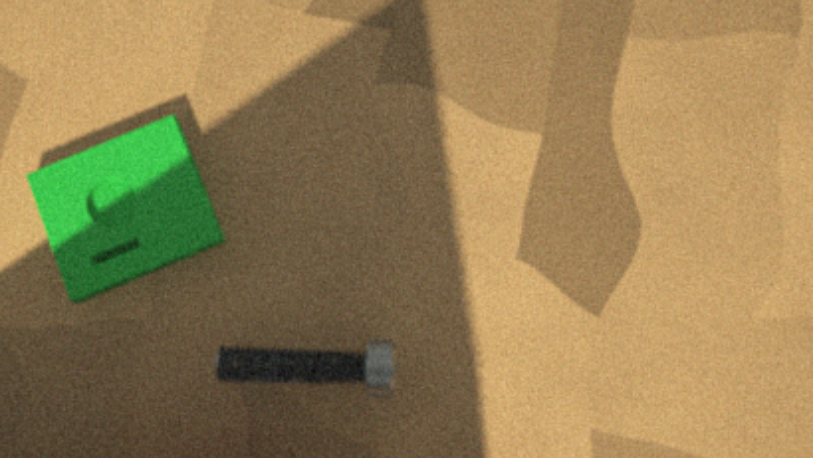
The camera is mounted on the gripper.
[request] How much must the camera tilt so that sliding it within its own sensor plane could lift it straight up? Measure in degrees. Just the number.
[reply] 81
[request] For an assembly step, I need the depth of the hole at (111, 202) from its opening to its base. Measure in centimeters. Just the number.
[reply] 0.4
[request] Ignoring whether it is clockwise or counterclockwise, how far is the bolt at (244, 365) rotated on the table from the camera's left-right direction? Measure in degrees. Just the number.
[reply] 1
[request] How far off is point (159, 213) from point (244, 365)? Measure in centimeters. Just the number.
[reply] 7.8
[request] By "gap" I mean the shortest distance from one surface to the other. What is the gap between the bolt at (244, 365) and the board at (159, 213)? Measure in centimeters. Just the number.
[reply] 4.3
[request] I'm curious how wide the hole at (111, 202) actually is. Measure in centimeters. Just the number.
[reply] 2.2
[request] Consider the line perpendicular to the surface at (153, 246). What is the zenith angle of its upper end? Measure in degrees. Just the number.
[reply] 0
